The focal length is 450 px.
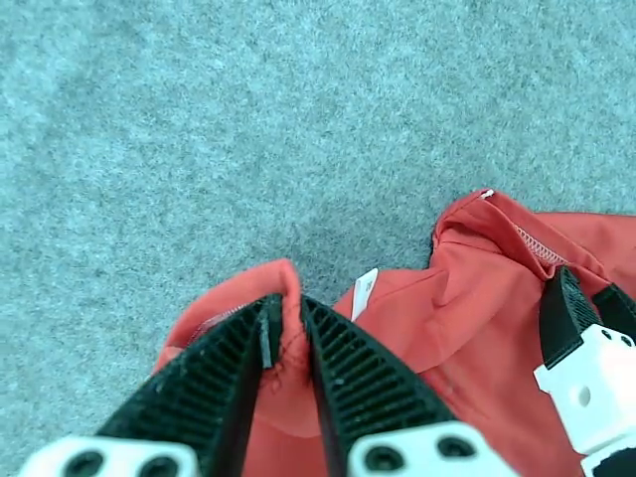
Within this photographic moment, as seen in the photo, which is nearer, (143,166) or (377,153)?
(143,166)

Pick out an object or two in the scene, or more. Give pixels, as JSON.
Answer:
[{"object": "small white label", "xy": [365, 288]}]

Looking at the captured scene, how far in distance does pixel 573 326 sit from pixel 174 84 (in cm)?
20.2

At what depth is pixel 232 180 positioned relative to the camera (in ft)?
0.729

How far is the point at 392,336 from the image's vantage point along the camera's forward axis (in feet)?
0.632

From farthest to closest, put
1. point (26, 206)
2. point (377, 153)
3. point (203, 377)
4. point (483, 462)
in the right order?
point (377, 153)
point (26, 206)
point (203, 377)
point (483, 462)

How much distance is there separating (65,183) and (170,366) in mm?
145

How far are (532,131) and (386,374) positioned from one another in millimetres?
210

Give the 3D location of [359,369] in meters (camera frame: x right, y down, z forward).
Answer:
(0.011, 0.029, 0.098)

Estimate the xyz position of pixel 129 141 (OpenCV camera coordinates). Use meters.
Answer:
(-0.082, -0.043, 0.210)

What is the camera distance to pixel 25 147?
0.659 ft

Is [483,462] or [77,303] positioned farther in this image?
[77,303]

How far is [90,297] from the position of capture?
0.212 metres

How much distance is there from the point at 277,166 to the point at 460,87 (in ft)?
0.354

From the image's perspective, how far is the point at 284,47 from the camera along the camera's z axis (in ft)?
0.726

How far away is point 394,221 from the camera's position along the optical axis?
0.794 feet

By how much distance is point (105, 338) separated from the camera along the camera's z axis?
21.5cm

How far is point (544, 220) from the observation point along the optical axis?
0.810 ft
